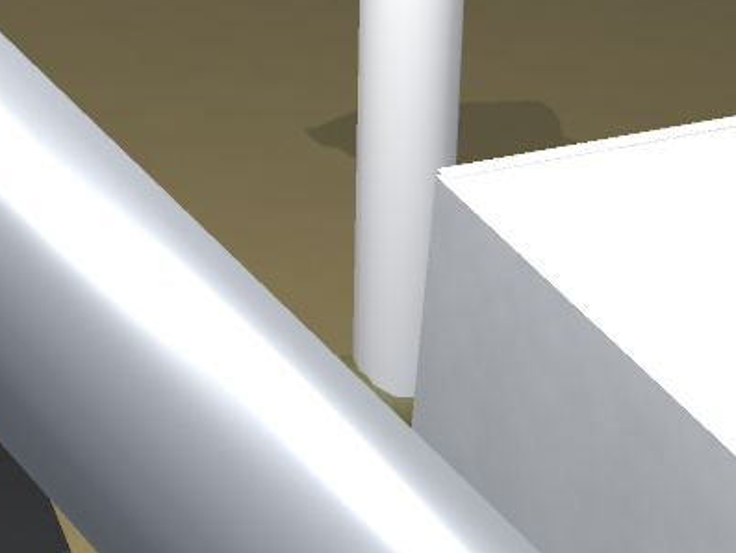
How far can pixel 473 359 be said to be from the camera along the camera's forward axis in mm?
679

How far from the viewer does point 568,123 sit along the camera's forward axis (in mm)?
1561

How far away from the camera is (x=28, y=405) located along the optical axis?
0.264 m

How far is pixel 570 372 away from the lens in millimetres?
599

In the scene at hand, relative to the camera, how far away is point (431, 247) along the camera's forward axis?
0.699 m

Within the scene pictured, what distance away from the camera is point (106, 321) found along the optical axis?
0.851ft
